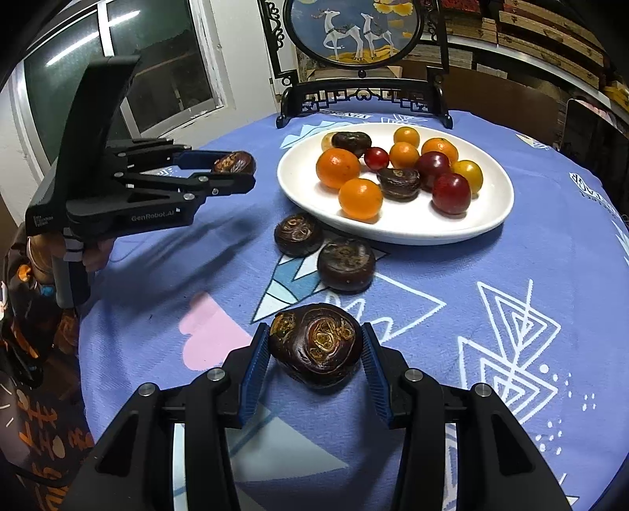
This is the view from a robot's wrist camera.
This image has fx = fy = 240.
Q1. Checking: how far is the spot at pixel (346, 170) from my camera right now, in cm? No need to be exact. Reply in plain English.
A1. The distance from the camera to the spot at pixel (346, 170) is 22 centimetres.

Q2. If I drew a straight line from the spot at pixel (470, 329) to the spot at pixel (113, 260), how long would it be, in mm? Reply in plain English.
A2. Going straight from the spot at pixel (470, 329) to the spot at pixel (113, 260) covers 393 millimetres.

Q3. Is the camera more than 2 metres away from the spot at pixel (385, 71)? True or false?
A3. false

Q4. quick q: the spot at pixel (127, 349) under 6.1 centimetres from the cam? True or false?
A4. false

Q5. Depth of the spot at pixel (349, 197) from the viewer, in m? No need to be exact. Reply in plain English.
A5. From the lens, the spot at pixel (349, 197) is about 0.19 metres away.

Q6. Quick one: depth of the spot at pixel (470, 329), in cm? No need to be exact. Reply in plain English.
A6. Along the camera's viewing axis, the spot at pixel (470, 329) is 13 centimetres out.

